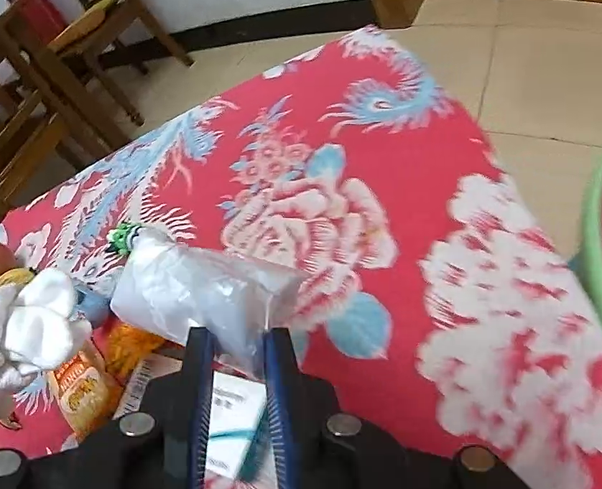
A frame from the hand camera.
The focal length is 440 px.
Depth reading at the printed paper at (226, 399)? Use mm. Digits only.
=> 203
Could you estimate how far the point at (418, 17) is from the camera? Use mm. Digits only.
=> 1347
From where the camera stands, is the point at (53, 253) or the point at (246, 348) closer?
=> point at (246, 348)
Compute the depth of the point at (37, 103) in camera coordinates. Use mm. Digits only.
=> 1024
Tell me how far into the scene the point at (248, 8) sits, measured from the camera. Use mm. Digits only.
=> 1554
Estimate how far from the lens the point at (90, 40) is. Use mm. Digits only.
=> 1398
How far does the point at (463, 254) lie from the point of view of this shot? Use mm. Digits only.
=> 223
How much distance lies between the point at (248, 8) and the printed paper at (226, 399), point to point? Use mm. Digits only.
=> 1691
